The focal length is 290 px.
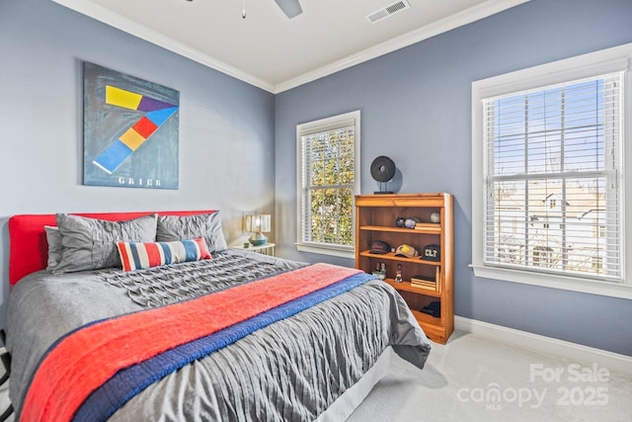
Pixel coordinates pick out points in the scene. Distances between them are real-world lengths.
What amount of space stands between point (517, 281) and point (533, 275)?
0.13 m

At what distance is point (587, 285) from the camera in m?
2.16

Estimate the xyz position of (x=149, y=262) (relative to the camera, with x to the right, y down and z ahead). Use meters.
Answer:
(-1.29, 0.40, 2.23)

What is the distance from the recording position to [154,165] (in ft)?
9.79

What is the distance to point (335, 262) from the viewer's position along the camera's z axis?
370cm

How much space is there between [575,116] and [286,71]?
307cm

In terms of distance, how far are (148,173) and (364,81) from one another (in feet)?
8.48

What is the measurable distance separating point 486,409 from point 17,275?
3.34 meters

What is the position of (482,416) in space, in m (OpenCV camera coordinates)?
(0.94, 1.17, 1.63)

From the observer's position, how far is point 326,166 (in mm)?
3797

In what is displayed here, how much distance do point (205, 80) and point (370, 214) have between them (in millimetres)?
2526

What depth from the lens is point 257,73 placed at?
12.6ft

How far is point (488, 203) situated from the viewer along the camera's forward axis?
260cm

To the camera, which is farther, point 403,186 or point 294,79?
point 294,79

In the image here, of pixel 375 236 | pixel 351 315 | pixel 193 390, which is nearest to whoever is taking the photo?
pixel 193 390

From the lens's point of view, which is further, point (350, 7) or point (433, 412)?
point (350, 7)

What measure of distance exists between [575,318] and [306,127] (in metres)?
3.35

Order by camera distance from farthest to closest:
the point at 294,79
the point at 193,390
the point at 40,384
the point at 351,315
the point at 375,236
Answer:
1. the point at 294,79
2. the point at 375,236
3. the point at 351,315
4. the point at 40,384
5. the point at 193,390

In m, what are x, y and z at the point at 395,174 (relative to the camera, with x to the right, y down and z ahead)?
(0.87, -0.40, 3.14)

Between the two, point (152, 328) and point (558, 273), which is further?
point (558, 273)

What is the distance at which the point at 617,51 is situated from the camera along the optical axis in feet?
6.73

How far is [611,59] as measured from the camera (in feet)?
6.78

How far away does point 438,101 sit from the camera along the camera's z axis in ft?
9.36
